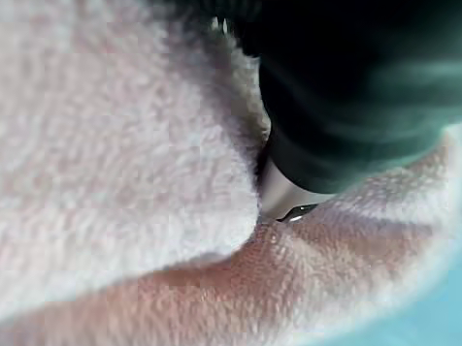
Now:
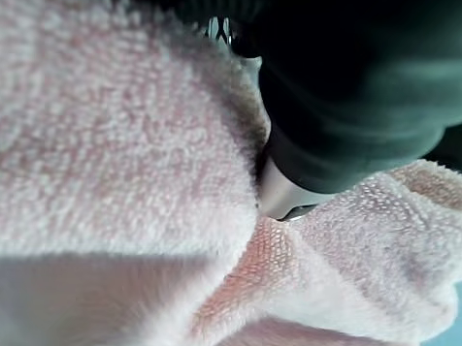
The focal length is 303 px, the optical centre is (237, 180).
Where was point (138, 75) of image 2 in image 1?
moved
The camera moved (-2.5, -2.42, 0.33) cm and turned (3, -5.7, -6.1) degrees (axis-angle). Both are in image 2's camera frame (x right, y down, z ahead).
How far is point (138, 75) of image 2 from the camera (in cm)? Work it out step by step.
Same point in image 1: it moved, so can't triangulate
Estimated depth ~ 8.1 cm
